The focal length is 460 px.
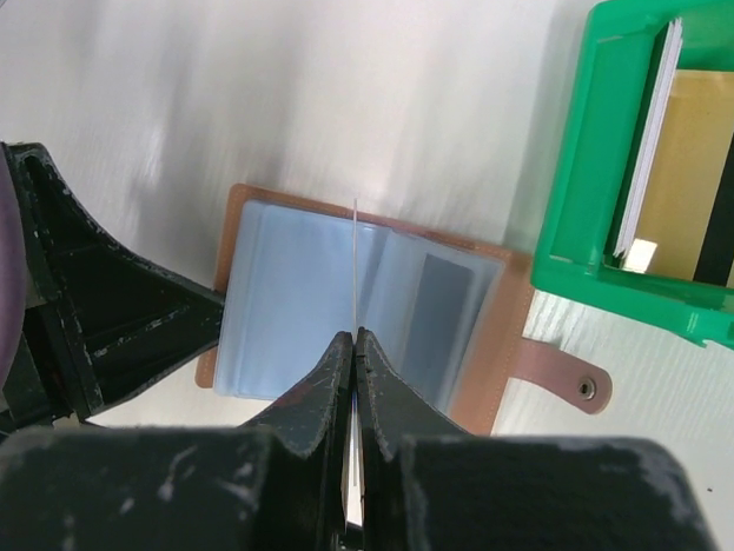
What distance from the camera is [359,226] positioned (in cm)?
22.8

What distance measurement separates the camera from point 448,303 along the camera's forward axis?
0.759 feet

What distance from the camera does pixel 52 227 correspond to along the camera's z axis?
6.18 inches

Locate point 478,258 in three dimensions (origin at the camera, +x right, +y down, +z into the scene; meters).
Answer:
(0.056, -0.008, 0.229)

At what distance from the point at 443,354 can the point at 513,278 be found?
52 mm

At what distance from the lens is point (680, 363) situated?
230 millimetres

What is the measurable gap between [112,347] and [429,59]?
19.2cm

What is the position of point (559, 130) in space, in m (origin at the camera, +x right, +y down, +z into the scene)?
(0.093, -0.071, 0.223)

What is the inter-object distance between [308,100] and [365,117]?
3.1cm

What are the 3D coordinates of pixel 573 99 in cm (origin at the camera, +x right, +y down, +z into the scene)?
(8.8, -7.6, 19.7)

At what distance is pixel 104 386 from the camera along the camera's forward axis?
178 mm

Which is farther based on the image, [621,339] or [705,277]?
[621,339]

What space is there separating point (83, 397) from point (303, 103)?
16.5cm

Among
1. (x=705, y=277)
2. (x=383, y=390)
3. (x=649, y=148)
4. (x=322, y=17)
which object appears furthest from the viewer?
(x=322, y=17)

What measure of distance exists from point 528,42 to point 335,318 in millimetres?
163

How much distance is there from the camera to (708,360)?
229mm

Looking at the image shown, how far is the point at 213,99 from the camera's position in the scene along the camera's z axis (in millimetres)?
237

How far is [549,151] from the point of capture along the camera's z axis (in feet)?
0.737

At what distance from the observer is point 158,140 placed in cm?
24.3

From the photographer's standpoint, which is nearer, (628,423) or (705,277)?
(705,277)

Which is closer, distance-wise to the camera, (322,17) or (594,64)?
(594,64)

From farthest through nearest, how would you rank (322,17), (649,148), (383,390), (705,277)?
(322,17) → (705,277) → (649,148) → (383,390)

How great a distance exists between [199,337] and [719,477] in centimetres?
27.3
